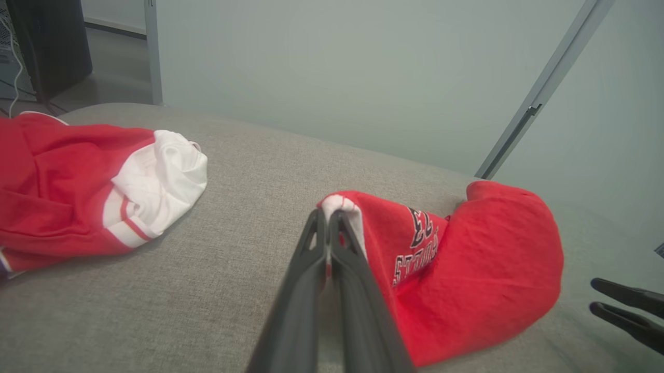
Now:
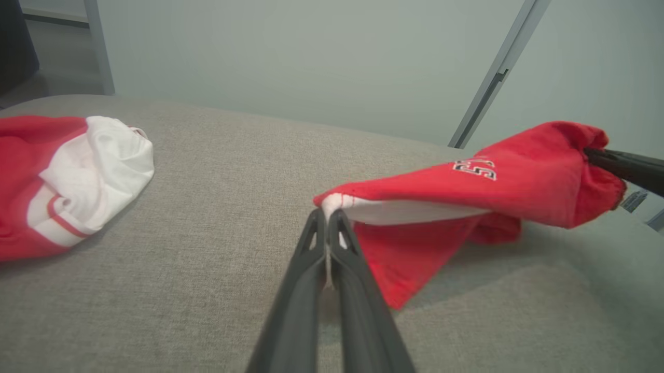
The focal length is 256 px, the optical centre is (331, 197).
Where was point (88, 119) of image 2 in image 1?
[156, 132]
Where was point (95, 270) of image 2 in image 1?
[155, 271]
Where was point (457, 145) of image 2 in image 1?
[485, 175]
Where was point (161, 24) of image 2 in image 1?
[212, 43]
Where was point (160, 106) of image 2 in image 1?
[209, 121]
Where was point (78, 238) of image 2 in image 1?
[143, 240]
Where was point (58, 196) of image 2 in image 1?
[127, 200]
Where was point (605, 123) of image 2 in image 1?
[640, 163]
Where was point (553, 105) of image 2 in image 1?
[586, 142]
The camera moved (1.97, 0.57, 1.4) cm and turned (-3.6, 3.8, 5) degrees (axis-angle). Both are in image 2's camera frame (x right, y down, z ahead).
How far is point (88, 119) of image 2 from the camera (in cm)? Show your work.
Same point in image 1: (156, 132)
Lens distortion: too large to triangulate
Estimated depth: about 19.7 cm
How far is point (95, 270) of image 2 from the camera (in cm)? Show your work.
Same point in image 1: (155, 271)
Lens distortion: too large to triangulate
Estimated depth: about 15.2 cm
